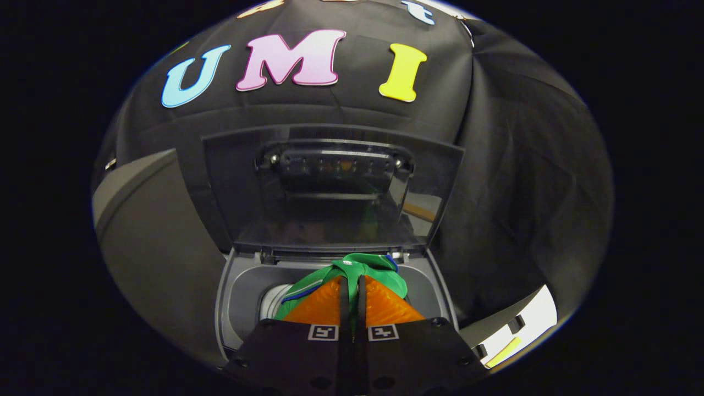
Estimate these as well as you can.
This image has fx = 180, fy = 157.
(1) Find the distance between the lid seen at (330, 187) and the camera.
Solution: Roughly 225mm.
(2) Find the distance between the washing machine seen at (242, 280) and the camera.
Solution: Roughly 239mm.
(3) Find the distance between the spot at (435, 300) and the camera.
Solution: Roughly 246mm.
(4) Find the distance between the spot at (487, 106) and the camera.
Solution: Roughly 493mm.
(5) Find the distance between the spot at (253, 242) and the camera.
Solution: Roughly 268mm.
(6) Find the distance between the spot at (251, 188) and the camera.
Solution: Roughly 212mm.
